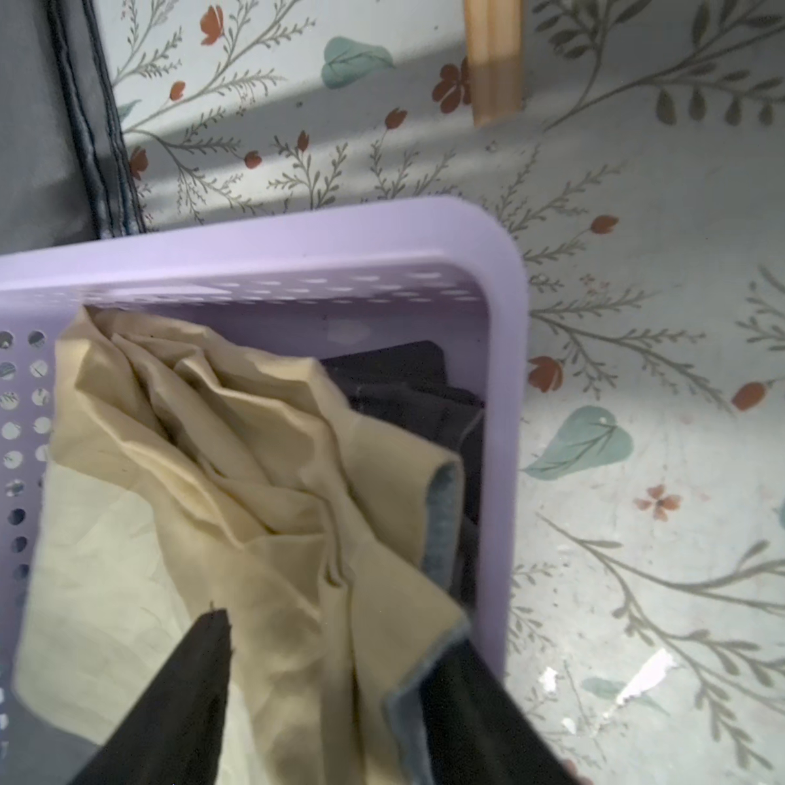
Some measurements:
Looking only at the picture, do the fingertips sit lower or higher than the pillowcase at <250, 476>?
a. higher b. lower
b.
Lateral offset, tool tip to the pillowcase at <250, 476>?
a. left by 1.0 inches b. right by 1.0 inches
a.
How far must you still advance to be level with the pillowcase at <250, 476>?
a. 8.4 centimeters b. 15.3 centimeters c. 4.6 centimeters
c.
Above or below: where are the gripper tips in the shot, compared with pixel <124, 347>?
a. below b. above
a.
